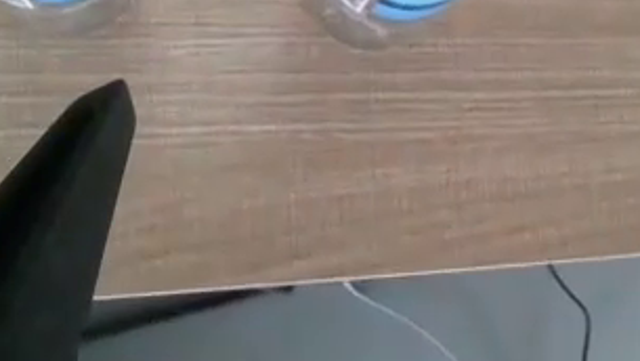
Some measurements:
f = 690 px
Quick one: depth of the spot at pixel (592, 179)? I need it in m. 0.312 m
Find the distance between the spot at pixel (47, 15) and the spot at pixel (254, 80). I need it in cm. 8.5 cm
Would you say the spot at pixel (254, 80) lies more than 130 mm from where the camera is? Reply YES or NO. YES
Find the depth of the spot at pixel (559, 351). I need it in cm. 109.4 cm
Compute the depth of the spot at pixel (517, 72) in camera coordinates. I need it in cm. 31.1 cm
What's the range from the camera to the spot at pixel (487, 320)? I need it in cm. 107.6 cm
